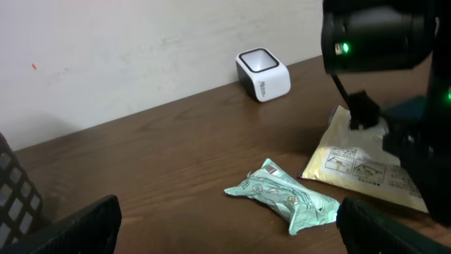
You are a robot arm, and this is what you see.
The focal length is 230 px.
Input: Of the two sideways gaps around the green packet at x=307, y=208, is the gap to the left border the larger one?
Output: yes
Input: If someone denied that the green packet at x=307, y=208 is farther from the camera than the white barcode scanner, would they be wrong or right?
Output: right
